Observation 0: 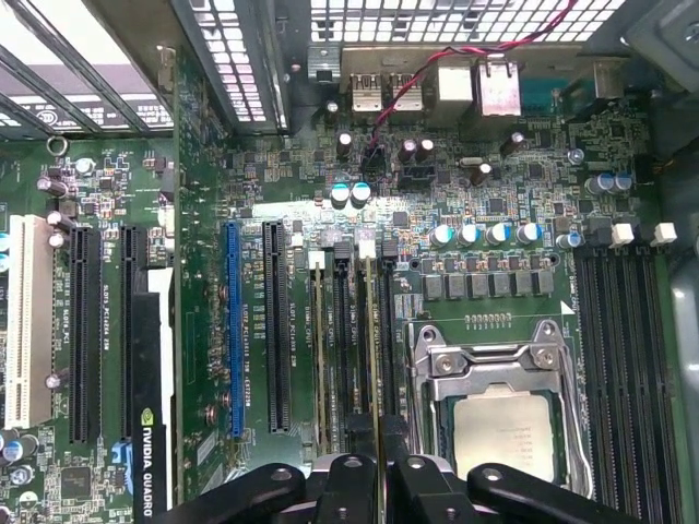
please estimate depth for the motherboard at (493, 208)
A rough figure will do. I'd estimate 0.20 meters.
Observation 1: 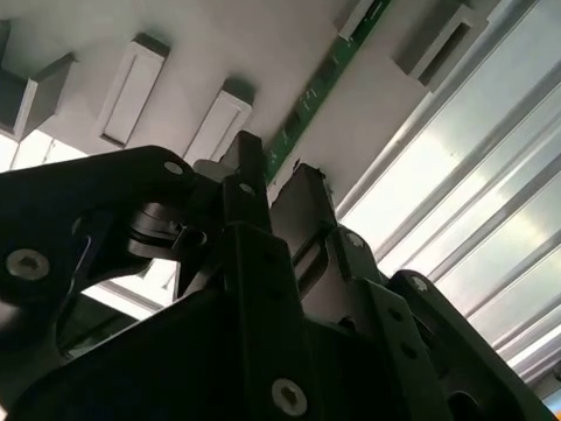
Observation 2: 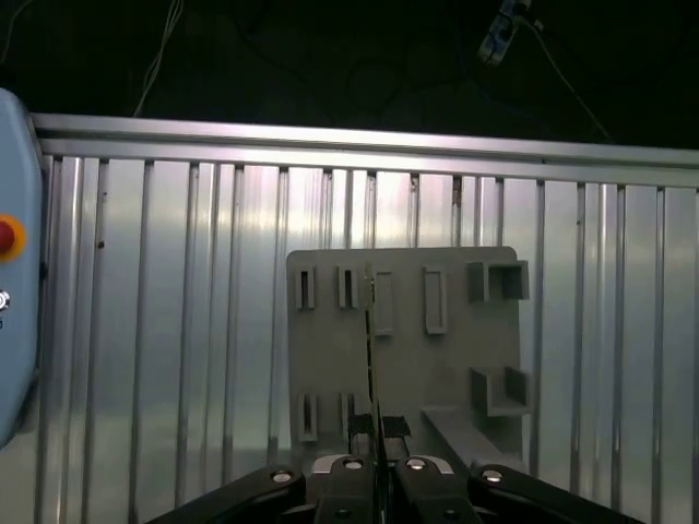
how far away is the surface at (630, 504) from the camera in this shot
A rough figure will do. The depth is 0.40 meters.
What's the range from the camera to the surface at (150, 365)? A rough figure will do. Around 0.38 meters.
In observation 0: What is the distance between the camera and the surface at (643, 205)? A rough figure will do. Depth: 0.21 meters.
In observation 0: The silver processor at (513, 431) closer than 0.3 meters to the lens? Yep.
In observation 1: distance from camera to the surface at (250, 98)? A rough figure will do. It's 0.23 meters away.
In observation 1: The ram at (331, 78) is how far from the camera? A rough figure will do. About 0.21 meters from the camera.
